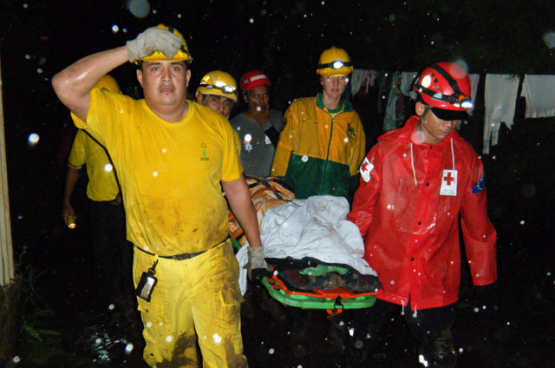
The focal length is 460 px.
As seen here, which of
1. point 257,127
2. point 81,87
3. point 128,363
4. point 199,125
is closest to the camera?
point 81,87

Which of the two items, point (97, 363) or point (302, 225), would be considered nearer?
point (302, 225)

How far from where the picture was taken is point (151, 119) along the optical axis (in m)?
3.08

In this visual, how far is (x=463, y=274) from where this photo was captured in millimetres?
7055

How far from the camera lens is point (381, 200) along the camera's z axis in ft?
12.1

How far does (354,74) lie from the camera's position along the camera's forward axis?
31.8ft

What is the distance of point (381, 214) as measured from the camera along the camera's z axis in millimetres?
3688

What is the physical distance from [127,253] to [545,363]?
4.73 meters

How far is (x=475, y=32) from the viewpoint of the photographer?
263 inches

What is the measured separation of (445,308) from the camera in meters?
3.62

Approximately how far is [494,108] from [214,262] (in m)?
5.13

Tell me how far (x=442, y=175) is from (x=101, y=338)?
13.5 ft

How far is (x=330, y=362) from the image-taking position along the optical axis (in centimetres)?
468

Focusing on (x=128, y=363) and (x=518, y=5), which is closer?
(x=128, y=363)

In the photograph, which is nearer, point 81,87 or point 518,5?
point 81,87

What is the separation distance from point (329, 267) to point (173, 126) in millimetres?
1518

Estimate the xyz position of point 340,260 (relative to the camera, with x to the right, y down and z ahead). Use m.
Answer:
(0.46, 0.56, 3.35)

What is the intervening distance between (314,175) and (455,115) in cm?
196

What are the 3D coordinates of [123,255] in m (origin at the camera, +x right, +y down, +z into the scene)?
(-1.84, 0.85, 5.43)

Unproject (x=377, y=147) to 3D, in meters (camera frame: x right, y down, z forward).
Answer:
(0.81, -0.29, 3.68)

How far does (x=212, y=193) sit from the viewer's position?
323cm

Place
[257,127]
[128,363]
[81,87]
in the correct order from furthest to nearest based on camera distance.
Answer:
[257,127] > [128,363] > [81,87]

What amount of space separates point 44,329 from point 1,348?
1.08 metres
